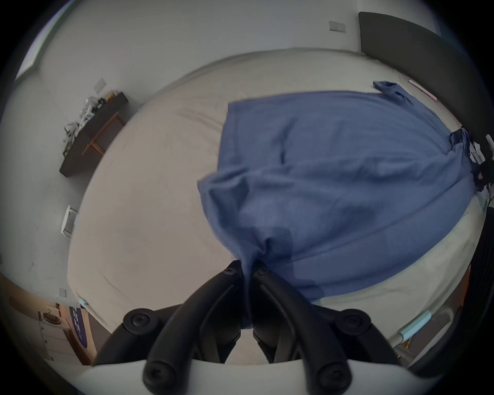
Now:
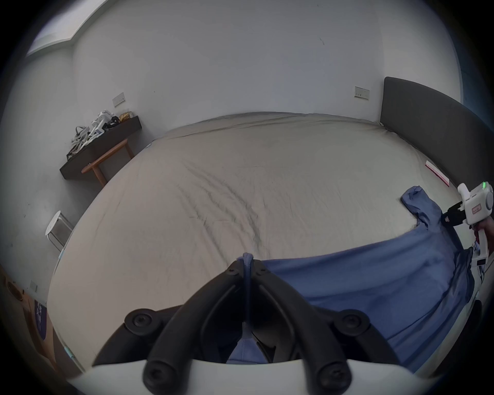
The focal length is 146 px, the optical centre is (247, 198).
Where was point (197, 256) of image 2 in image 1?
[195, 129]
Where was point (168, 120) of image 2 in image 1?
[152, 85]
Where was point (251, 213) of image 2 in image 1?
[236, 97]
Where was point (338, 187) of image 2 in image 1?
[310, 77]
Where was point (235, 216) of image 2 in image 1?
[223, 102]
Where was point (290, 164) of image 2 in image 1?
[267, 73]
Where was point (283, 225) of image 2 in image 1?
[263, 96]
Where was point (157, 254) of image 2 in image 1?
[162, 145]
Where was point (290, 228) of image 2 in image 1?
[269, 96]
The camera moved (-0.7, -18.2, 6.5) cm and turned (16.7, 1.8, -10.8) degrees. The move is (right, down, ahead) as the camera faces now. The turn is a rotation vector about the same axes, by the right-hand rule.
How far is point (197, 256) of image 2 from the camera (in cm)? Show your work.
Match in image 1: (195, 129)
Lens distortion: too large to triangulate
Depth by eye ≈ 23.6 cm
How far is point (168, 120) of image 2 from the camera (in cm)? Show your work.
Match in image 1: (152, 85)
Lens distortion: too large to triangulate
Depth by eye ≈ 103.6 cm
